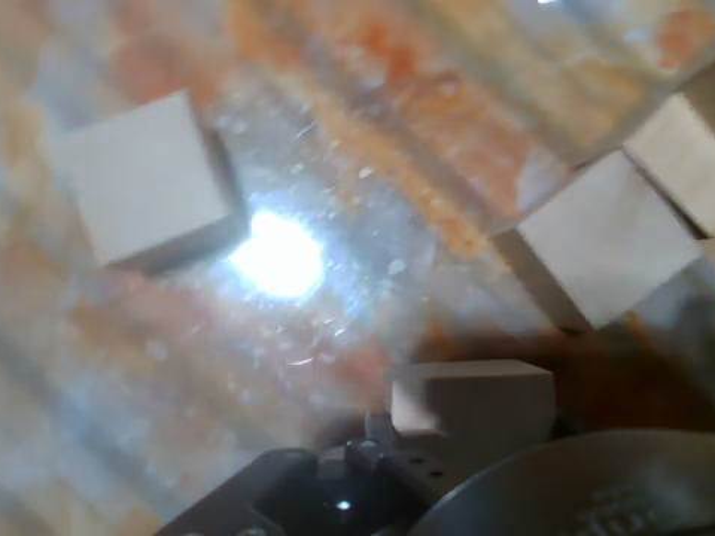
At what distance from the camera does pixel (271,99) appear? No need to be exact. 12 inches.
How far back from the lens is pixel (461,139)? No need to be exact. 12 inches.
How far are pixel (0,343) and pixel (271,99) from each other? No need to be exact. 6 inches.
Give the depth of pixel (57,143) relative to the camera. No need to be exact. 12 inches.
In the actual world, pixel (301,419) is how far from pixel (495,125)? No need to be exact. 6 inches.
